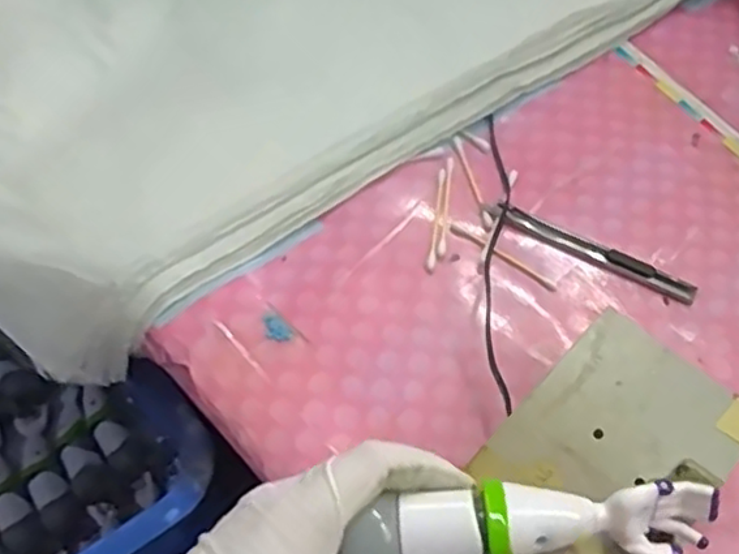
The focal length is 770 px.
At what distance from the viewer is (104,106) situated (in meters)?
0.534

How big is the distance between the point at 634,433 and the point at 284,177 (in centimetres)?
24.8

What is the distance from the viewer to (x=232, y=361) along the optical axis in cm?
41.7

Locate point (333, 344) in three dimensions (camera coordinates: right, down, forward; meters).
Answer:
(-0.017, 0.038, 0.415)

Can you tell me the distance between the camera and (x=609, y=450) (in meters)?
0.321

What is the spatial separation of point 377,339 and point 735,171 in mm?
249

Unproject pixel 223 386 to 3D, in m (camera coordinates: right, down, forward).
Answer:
(-0.074, 0.059, 0.414)

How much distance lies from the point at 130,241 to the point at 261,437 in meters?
0.131

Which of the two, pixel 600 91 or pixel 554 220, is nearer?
pixel 554 220

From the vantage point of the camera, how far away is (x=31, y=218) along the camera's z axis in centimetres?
47.0

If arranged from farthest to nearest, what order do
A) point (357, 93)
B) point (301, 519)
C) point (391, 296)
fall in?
1. point (357, 93)
2. point (391, 296)
3. point (301, 519)

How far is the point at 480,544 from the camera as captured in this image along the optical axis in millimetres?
280

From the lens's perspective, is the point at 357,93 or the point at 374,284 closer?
the point at 374,284

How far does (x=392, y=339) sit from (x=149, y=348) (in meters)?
0.134

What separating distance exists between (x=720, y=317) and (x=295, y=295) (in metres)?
0.239

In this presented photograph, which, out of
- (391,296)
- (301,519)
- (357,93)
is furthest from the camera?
(357,93)

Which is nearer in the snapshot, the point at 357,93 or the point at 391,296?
the point at 391,296

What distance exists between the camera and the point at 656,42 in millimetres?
533

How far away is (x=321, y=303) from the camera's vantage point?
432 mm

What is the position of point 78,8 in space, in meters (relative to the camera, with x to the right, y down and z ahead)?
(-0.187, -0.172, 0.579)

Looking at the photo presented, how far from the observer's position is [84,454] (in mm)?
756

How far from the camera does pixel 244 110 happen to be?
0.487 meters

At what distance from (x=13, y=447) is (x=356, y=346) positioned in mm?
514
